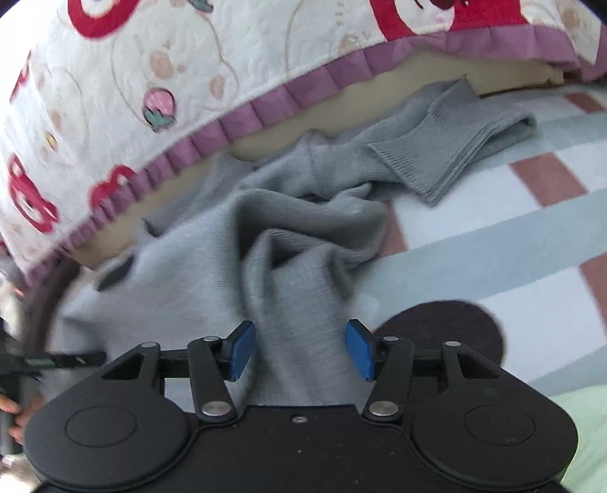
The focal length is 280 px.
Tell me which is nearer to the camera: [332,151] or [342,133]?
[332,151]

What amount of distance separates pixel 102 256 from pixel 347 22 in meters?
0.751

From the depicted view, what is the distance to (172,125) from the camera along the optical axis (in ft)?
1.238

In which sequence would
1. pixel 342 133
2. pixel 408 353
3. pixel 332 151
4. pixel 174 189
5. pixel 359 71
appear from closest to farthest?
pixel 408 353
pixel 332 151
pixel 359 71
pixel 342 133
pixel 174 189

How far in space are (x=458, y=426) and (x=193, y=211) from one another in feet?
1.294

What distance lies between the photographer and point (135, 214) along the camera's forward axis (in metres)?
0.522

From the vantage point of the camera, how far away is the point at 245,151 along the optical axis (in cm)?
41.7

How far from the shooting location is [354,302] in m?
0.223

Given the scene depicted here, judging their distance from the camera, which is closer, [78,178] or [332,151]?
[332,151]

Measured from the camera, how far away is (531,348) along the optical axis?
134 mm

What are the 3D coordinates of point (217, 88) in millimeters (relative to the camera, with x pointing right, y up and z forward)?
(-120, 247, 336)

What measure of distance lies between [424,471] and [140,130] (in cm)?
51.5

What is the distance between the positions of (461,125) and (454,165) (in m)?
0.070

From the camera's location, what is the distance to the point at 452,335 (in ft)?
0.558

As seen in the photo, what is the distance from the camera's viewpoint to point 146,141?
39.5cm

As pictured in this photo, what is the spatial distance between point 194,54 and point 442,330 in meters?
0.432

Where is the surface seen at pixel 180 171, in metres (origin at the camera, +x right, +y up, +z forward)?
(-0.211, 0.158, 0.446)

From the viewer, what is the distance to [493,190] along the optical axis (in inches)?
8.64

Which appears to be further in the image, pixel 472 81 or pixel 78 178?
pixel 78 178

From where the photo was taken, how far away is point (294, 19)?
0.260 metres

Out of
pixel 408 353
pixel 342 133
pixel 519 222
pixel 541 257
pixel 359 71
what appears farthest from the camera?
pixel 342 133

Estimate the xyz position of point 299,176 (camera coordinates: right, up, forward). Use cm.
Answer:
(-0.2, 8.7, 27.8)
